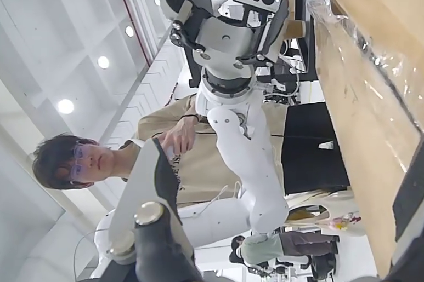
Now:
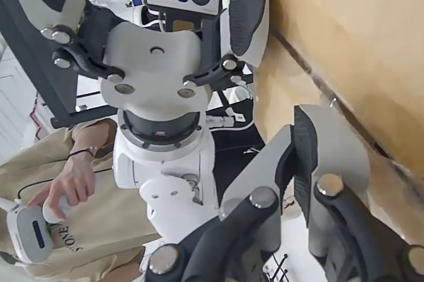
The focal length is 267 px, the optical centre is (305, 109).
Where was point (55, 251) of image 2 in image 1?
hidden
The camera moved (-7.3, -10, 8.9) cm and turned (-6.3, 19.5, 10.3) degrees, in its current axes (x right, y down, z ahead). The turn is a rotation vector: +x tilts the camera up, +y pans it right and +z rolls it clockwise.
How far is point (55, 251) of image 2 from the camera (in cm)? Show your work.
Match in image 1: hidden, so can't triangulate
Estimated depth: about 64.9 cm
